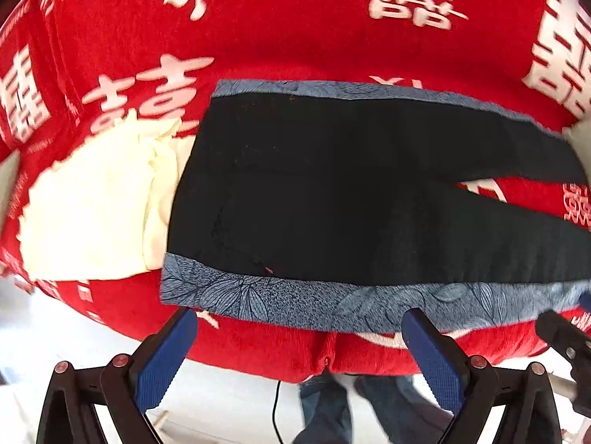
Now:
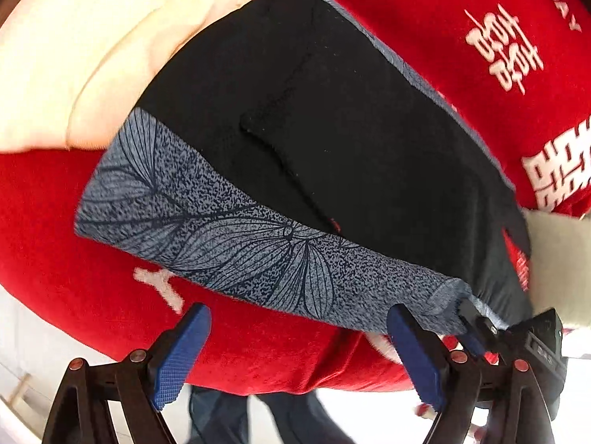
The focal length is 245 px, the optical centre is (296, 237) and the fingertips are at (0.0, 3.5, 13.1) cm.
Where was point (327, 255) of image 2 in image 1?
[259, 292]
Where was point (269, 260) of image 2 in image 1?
[232, 299]
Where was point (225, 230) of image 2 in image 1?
[213, 289]
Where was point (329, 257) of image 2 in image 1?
[260, 292]
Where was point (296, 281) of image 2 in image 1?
[246, 305]
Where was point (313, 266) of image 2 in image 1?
[252, 298]
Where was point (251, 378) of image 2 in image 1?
[272, 363]
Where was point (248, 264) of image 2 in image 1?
[225, 302]
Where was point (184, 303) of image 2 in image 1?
[218, 323]
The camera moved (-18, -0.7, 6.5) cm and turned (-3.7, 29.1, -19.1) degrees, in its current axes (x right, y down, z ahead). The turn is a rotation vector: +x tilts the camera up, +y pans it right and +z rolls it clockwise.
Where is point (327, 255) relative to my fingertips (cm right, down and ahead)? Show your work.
Match in image 1: (259, 292)
Lens distortion: small
With the camera's turn undone = (259, 292) rotated by (3.7, -29.1, 19.1) degrees = (91, 245)
Parallax in x = 91 - 327 = -236 px
Pixels from centre = 91 - 296 = -205 px
Depth = (focal length * move right - pixels from centre * move ahead) / parallax = (245 * (-18) - (-205) * 6.5) / (-236) = (-4410 - (-1332.5)) / (-236) = -3077.5 / (-236) = 13.0 cm
Right of the camera = (x - centre x) * depth / focal length = (327 - 296) * 13.0 / 245 = 1.6 cm
Down from the camera = (y - centre y) * depth / focal length = (255 - 237) * 13.0 / 245 = 1.0 cm
From the fingertips = (right, down, depth) - fingertips = (1.6, 1.0, 13.0) - (0.0, 3.5, 13.1) = (1.6, -2.5, -0.1) cm
Would closing now pinch that exact spot? no
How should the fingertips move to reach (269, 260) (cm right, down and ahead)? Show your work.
Match in image 1: (232, 299)
Lens distortion: small
With the camera's turn undone = (232, 299) rotated by (3.7, -29.1, 19.1) degrees = (43, 243)
Parallax in x = 43 - 269 = -226 px
Pixels from centre = 43 - 296 = -253 px
Depth = (focal length * move right - pixels from centre * move ahead) / parallax = (245 * (-18) - (-253) * 6.5) / (-226) = (-4410 - (-1644.5)) / (-226) = -2765.5 / (-226) = 12.2 cm
Right of the camera = (x - centre x) * depth / focal length = (269 - 296) * 12.2 / 245 = -1.3 cm
Down from the camera = (y - centre y) * depth / focal length = (260 - 237) * 12.2 / 245 = 1.1 cm
From the fingertips = (right, down, depth) - fingertips = (-1.3, 1.1, 12.2) - (0.0, 3.5, 13.1) = (-1.3, -2.4, -0.9) cm
Would closing now pinch that exact spot? no
